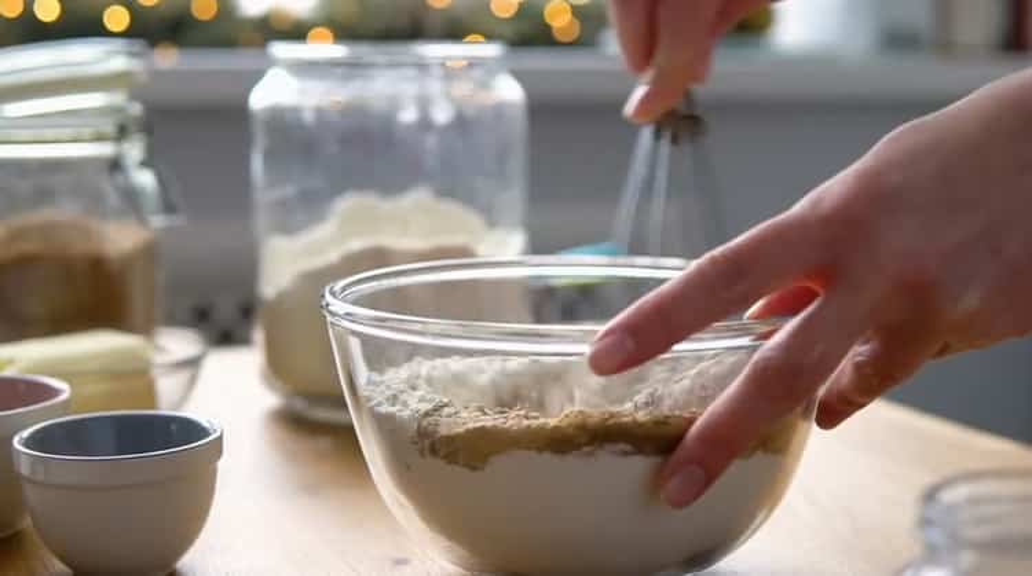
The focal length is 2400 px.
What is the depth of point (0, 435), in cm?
98.3
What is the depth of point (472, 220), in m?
1.215
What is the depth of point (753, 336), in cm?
91.3
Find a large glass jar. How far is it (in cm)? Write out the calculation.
Location: (373, 183)
Edge pixels: (263, 373), (464, 46)
Size in pixels = sqrt((464 - 263)**2 + (373 - 46)**2) = 384 px
Actual size ~ 19.5 cm
Depth = focal length * actual size / size in pixels = 2400 * 19.5 / 384 = 121.9 cm
